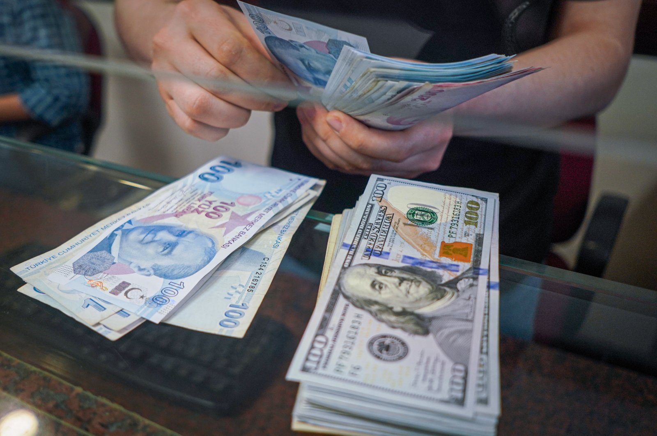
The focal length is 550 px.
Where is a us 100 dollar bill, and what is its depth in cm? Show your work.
Position in the image: (404, 299)
Endpoints: (374, 396), (442, 187)
Apparent size = √((442 − 374)² + (396 − 187)²) = 220 px
Physical size ≈ 9.7 cm
Depth = focal length × physical size ÷ apparent size = 550 × 9.7 ÷ 220 = 24.2 cm
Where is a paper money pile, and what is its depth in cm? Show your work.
Position in the image: (179, 253)
Endpoints: (29, 295), (321, 188)
Apparent size = √((321 − 29)² + (295 − 188)²) = 311 px
Physical size ≈ 16.5 cm
Depth = focal length × physical size ÷ apparent size = 550 × 16.5 ÷ 311 = 29.2 cm
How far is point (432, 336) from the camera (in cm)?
23.1
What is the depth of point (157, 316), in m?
0.260
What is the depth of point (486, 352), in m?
0.224
